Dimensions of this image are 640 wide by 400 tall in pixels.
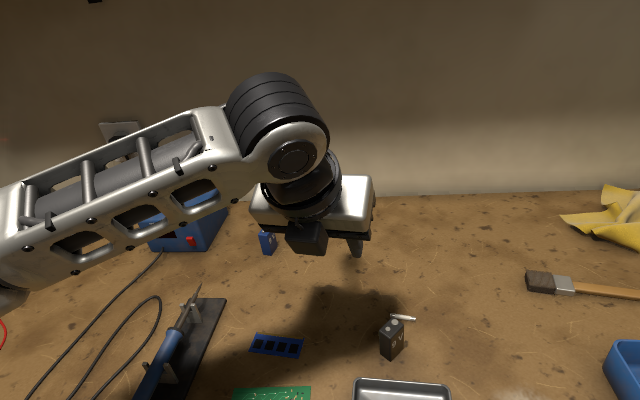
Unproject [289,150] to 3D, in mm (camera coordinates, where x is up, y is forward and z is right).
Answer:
(31, 229, -19)

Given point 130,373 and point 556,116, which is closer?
point 130,373

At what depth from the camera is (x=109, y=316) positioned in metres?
0.535

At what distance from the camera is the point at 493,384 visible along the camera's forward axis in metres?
0.388

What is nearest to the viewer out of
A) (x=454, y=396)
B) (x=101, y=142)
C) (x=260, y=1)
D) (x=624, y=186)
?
(x=454, y=396)

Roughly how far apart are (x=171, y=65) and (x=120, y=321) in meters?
0.425

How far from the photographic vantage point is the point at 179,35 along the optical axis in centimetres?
60.0

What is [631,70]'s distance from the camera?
0.548 meters

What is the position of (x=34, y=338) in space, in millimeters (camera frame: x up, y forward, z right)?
(-198, 517, -408)

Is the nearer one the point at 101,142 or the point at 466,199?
the point at 466,199

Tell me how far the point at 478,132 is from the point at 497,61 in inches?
4.65

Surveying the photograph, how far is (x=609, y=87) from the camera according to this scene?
56.4 cm

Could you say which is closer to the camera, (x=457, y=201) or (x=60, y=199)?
(x=60, y=199)

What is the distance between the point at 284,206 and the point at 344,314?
0.835 ft

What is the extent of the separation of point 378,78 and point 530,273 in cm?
37.2

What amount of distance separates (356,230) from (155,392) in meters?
0.310

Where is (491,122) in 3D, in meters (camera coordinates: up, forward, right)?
(0.132, 0.617, 0.293)

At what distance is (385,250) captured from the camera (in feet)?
1.923

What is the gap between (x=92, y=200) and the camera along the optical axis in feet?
0.702

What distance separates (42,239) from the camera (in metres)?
0.210

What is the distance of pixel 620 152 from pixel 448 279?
15.56 inches

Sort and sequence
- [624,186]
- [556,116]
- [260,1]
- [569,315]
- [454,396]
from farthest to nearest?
[624,186], [556,116], [260,1], [569,315], [454,396]

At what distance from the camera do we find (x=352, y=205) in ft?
1.026
